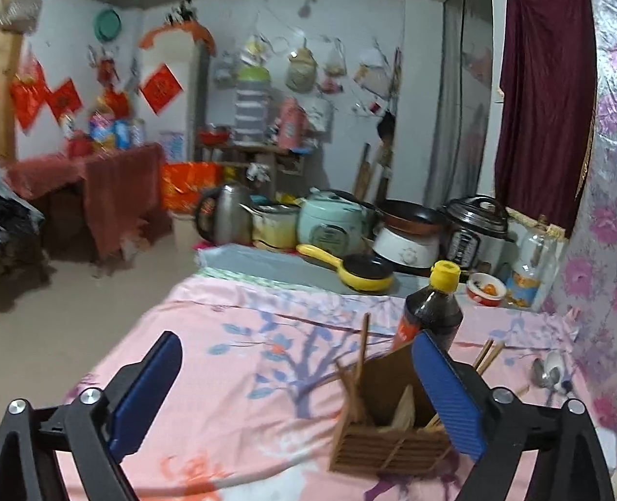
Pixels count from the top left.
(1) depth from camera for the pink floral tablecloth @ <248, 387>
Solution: 0.437 metres.
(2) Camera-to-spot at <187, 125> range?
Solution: 2.092 metres.
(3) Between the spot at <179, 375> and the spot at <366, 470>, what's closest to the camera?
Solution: The spot at <366, 470>.
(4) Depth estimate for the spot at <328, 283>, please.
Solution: 0.787 metres.
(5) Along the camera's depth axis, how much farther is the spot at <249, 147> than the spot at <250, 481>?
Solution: 1.750 metres.
